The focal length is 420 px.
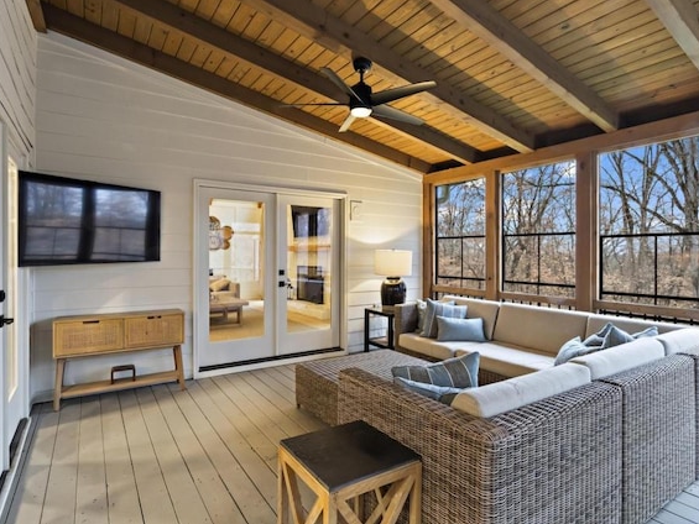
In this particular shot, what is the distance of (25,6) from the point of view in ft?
10.7

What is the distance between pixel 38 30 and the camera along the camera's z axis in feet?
12.2

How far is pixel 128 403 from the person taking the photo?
12.5 ft

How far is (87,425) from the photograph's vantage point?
3349 mm

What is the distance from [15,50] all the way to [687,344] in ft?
15.8

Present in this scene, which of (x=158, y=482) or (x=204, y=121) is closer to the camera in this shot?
(x=158, y=482)

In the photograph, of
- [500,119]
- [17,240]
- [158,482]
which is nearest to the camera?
[158,482]

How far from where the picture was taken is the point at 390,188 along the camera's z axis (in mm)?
5920

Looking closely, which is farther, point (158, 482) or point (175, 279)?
point (175, 279)

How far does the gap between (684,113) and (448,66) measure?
204cm

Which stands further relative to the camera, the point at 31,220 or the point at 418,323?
the point at 418,323

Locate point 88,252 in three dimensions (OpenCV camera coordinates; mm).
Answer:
(-2308, -83, 3775)

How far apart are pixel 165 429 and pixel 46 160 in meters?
2.60

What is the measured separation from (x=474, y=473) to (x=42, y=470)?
2.71 metres

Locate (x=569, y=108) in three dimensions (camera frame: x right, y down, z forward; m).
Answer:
(2.16, -1.51, 4.06)

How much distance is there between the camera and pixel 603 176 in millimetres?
4112

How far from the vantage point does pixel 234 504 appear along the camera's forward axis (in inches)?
90.1

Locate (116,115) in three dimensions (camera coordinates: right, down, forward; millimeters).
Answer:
(-2244, -1417, 4113)

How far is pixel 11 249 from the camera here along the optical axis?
10.3ft

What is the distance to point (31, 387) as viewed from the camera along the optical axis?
3.74 meters

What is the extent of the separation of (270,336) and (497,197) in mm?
3245

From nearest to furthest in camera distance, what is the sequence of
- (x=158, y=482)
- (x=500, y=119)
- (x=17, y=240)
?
(x=158, y=482)
(x=17, y=240)
(x=500, y=119)

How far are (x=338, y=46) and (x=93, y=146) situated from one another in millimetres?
2489
